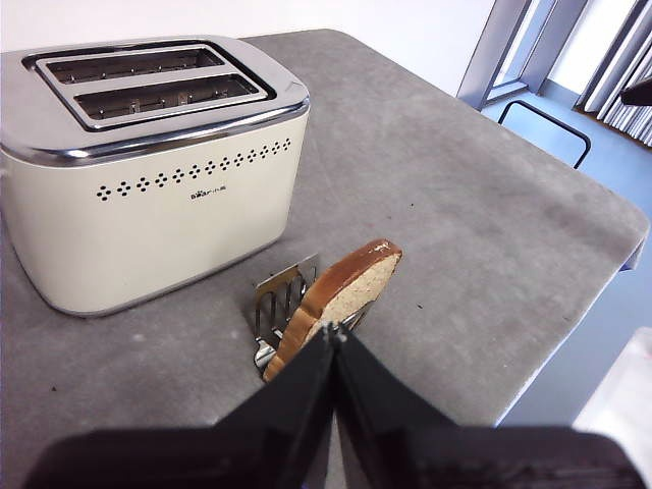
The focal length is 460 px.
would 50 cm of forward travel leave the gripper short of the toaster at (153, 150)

no

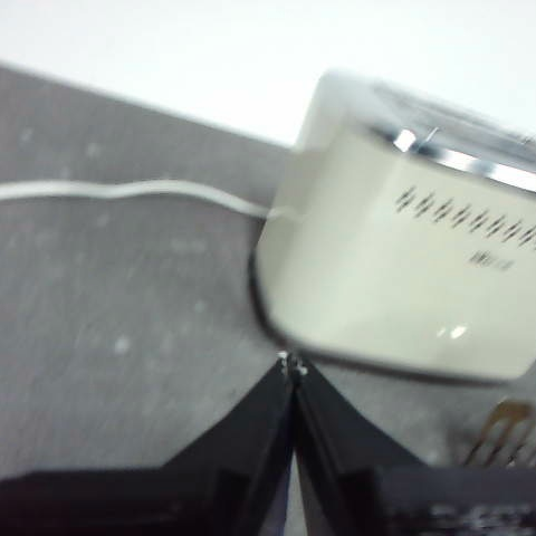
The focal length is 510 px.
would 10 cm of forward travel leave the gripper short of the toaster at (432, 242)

yes

